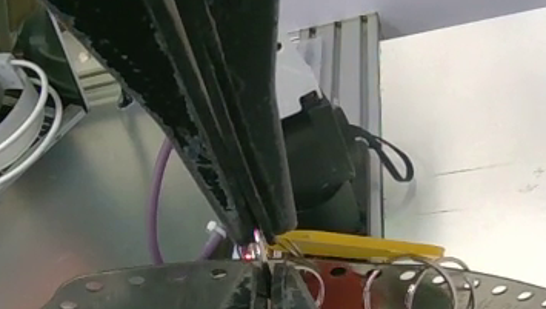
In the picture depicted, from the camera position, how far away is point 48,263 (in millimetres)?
624

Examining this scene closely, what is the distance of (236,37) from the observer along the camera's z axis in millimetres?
106

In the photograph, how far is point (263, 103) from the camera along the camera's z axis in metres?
0.117

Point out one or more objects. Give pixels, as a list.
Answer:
- yellow key [363, 245]
- keyring [468, 305]

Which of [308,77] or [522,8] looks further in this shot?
[522,8]

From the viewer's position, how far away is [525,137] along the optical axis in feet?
1.792

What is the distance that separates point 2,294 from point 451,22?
55.1 centimetres

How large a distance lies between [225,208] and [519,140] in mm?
463

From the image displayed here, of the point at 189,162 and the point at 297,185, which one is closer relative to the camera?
the point at 189,162

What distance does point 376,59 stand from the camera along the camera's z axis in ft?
2.271

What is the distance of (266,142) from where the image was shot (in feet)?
0.403

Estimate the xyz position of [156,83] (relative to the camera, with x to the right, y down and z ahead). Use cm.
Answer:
(-1.9, -1.1, 10.9)

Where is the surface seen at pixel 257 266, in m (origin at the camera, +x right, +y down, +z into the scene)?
(-0.003, 0.024, 0.140)

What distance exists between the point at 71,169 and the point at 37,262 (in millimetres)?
129

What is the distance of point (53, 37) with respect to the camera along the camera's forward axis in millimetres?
768

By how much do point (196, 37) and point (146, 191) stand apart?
1.848ft

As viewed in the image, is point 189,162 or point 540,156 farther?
point 540,156

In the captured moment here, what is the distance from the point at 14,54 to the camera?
79.2 centimetres
